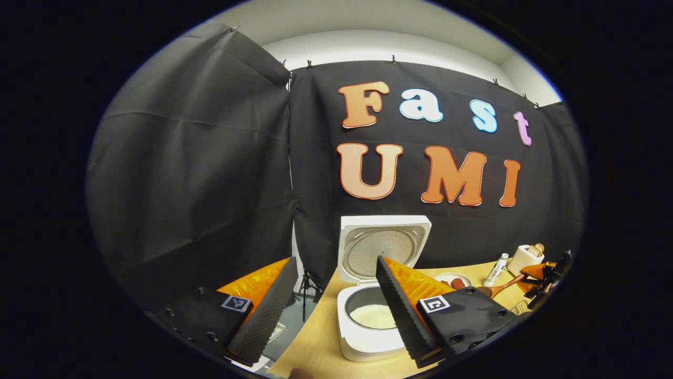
The distance from the camera to the open rice cooker at [370, 316] is 41.4 centimeters.
The spot at pixel [450, 285] has a depth from the camera of 50.5 centimeters.
The distance between the camera and the spot at pixel [445, 298] comes out to 6.0 centimeters.
The camera sees the spot at pixel [452, 256] at a depth of 71.6 centimeters.
